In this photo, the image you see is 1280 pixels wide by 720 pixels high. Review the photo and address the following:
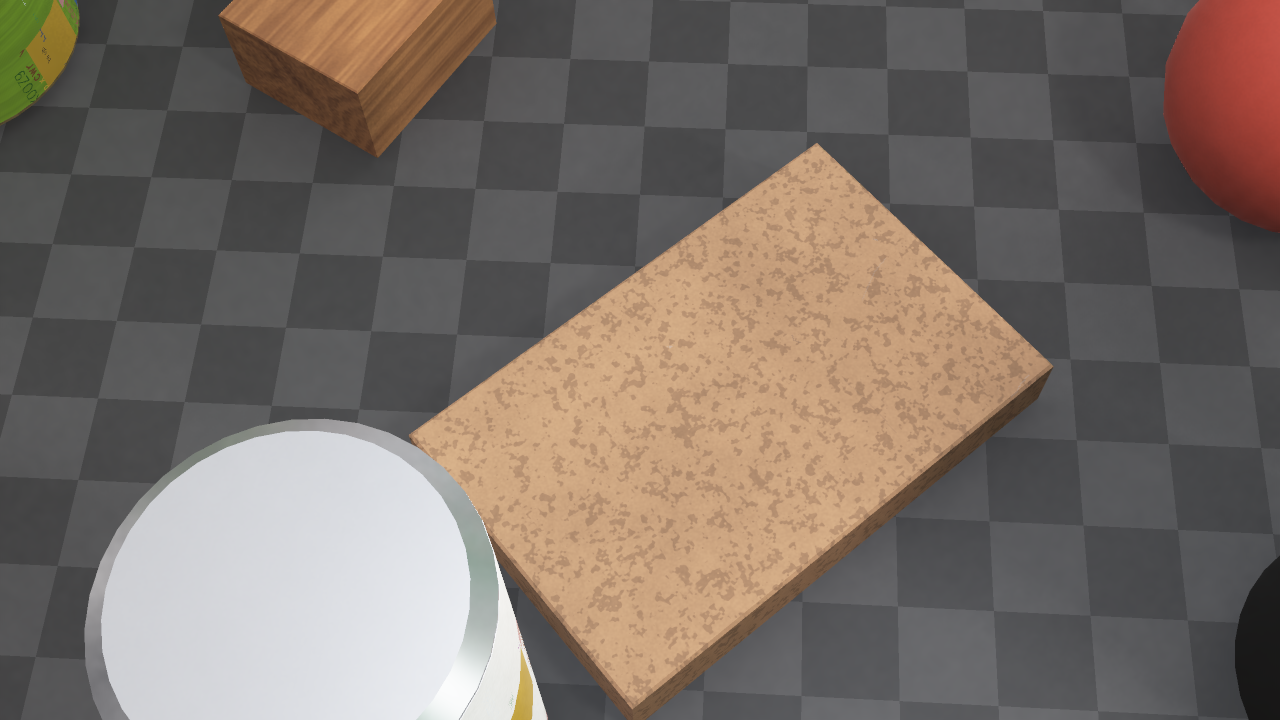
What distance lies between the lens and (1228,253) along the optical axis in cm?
40.2

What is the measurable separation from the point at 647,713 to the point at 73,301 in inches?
7.47

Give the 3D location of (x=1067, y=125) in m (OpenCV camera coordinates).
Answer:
(0.119, -0.065, 0.422)

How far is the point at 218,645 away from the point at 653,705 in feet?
0.44

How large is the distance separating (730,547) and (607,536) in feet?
0.09

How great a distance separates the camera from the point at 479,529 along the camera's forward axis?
9.67 inches

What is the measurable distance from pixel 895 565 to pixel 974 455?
3.6cm

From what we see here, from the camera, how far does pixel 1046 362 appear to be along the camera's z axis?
0.37 m

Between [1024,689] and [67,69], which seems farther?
[67,69]

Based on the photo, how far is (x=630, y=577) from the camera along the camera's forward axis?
13.57 inches

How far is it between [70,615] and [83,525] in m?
0.02

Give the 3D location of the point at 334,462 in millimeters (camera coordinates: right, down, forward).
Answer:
(-50, 17, 248)

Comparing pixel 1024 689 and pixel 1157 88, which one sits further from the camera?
pixel 1157 88

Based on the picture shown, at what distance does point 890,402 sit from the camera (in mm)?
363

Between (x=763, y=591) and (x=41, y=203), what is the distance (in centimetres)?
22.8

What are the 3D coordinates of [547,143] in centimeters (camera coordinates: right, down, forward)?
(-2.6, -6.1, 42.3)

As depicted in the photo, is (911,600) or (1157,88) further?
(1157,88)

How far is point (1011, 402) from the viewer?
1.197 ft

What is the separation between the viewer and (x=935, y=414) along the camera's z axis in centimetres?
36.1

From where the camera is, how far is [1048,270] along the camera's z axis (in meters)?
0.40

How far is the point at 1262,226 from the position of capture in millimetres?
387
